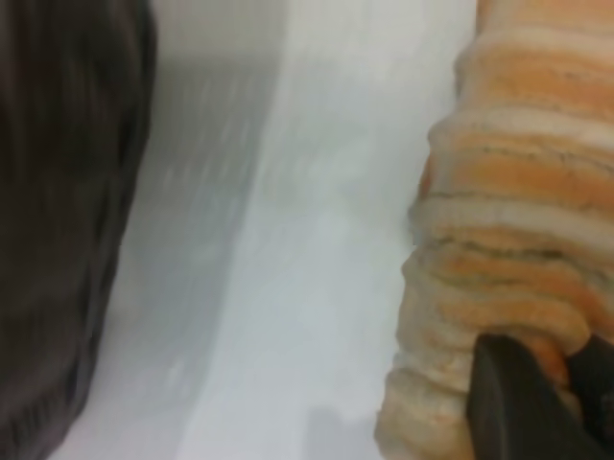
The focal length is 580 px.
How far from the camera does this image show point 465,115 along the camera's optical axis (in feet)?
0.405

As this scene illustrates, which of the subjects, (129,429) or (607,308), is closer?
(607,308)

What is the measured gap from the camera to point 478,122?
0.120 m

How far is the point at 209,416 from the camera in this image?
0.182 meters

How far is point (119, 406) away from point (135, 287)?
3.8cm

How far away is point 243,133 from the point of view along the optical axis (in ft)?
0.593

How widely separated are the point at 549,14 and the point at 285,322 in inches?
4.27

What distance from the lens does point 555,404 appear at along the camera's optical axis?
0.318ft

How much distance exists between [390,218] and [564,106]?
0.220ft

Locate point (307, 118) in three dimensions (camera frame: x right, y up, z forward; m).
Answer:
(0.002, 0.035, 0.177)

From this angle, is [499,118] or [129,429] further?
[129,429]

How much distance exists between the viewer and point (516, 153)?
115 millimetres

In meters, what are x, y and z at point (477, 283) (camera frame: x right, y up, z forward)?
(0.035, -0.010, 0.116)

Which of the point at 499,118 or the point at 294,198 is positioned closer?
the point at 499,118

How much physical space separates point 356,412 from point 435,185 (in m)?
0.081

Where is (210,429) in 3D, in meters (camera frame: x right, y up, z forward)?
(-0.028, -0.061, 0.182)

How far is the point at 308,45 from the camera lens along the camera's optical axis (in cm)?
17.7

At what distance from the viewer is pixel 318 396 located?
17.7cm

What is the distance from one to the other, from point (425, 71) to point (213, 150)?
0.068m

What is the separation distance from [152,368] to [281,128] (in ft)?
0.281

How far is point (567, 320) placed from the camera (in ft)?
0.360
